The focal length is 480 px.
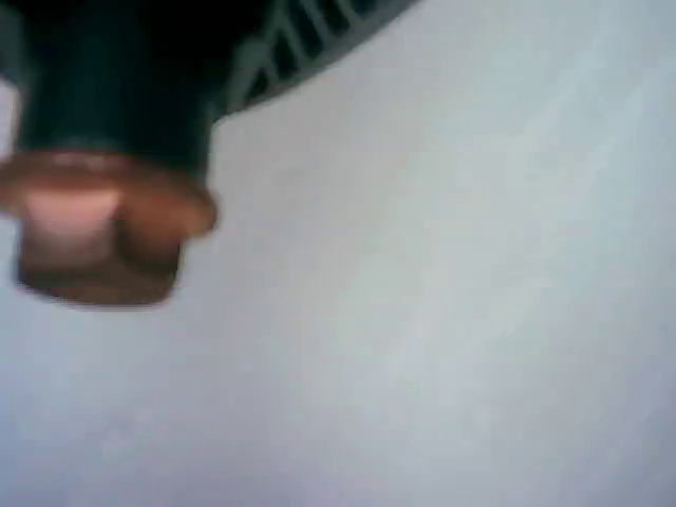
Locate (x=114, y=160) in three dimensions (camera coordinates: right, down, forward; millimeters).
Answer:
(-26, -10, 58)

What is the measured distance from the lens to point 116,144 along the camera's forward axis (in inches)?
2.32

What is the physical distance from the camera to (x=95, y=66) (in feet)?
0.20

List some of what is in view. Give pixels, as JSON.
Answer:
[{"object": "assembled bolt", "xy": [100, 228]}]

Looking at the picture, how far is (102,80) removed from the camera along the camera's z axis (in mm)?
60

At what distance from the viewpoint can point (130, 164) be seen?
2.33 inches

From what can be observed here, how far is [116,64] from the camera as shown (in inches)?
2.41

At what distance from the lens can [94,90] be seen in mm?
60

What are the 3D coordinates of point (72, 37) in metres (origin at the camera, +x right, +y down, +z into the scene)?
(-0.033, -0.027, 0.061)

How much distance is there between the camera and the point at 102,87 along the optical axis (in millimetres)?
60

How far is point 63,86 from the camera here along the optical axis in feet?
0.20
